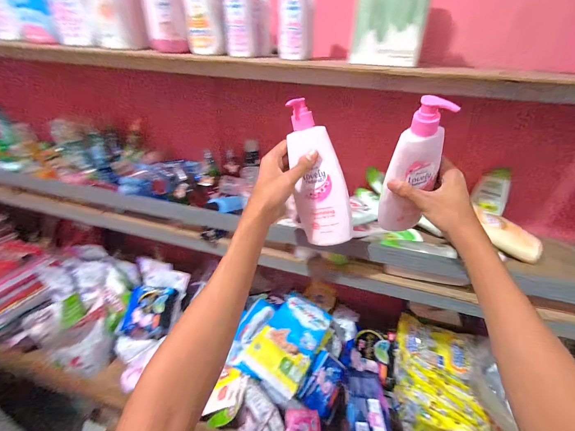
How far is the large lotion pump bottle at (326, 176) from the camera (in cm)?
41.7
